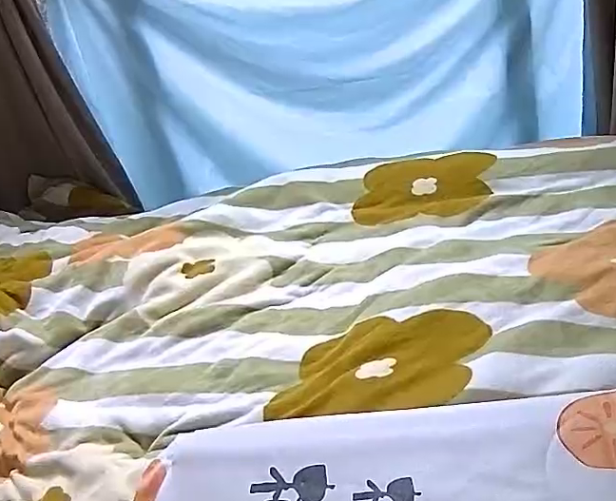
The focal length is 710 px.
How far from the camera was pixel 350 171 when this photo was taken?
1.467m

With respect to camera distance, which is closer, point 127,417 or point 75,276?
point 127,417

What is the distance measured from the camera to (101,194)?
181.9 cm

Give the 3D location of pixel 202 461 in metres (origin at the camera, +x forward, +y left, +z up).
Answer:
(0.531, 0.085, -0.159)

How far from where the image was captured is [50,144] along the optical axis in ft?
5.864

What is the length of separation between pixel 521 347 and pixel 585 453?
1.354 ft

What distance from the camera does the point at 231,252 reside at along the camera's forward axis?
1.276 meters

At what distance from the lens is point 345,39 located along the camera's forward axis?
167.8 centimetres

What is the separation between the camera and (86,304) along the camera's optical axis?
4.011 feet

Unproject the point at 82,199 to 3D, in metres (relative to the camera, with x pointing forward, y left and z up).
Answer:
(1.784, 0.591, 0.145)

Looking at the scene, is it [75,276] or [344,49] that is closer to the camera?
[75,276]

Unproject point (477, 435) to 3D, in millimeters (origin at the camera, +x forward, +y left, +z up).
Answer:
(486, -120, -133)

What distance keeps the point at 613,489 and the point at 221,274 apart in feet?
2.915

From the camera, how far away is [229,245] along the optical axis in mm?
1307

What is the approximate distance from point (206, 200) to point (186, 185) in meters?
0.379

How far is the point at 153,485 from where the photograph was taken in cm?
51.5

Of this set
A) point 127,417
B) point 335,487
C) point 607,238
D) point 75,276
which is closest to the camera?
point 335,487

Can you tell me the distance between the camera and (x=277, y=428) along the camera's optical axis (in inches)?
21.71

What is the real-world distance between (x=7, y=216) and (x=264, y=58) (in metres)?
0.726

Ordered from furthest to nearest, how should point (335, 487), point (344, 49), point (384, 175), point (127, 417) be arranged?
point (344, 49) > point (384, 175) > point (127, 417) > point (335, 487)

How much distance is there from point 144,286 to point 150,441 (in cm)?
38.7

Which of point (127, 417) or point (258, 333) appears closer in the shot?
point (127, 417)

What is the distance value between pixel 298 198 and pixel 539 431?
1.003 meters
